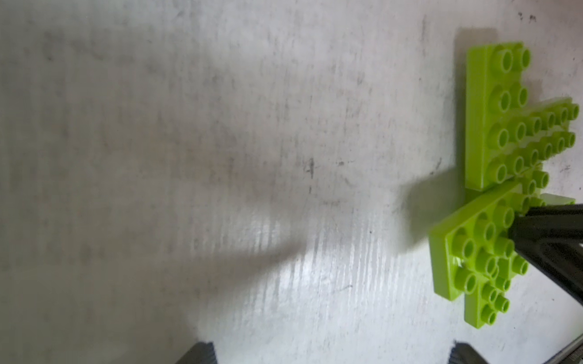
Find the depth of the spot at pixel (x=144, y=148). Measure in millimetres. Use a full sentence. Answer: Relative to the camera, the spot at pixel (x=144, y=148) sits at a depth of 89 millimetres.
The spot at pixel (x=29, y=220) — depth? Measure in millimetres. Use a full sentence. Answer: Seen from the camera, the spot at pixel (x=29, y=220) lies at a depth of 82 millimetres.
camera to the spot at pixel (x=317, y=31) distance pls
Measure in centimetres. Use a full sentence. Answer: From the lens, the spot at pixel (x=317, y=31) is about 10.4 centimetres away.
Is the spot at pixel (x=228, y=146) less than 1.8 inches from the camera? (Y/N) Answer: N
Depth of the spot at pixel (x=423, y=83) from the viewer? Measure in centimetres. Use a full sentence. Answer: The distance between the lens and the spot at pixel (x=423, y=83) is 13.0 centimetres.
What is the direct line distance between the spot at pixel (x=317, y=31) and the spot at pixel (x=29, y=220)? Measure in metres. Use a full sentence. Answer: Measured point to point, the spot at pixel (x=317, y=31) and the spot at pixel (x=29, y=220) are 0.096 metres apart.
